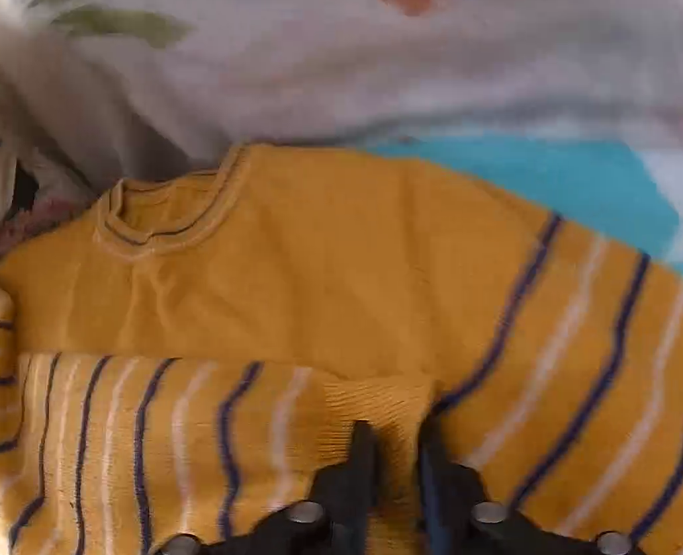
- camera-to-neckline distance: 223 millimetres
- further back: pixel column 478, row 309 or pixel column 556, row 507: pixel column 478, row 309
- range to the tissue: not in the image
